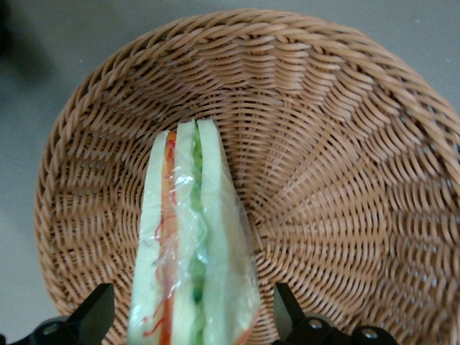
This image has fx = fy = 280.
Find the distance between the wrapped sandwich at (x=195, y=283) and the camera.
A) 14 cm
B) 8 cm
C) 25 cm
A) 14 cm
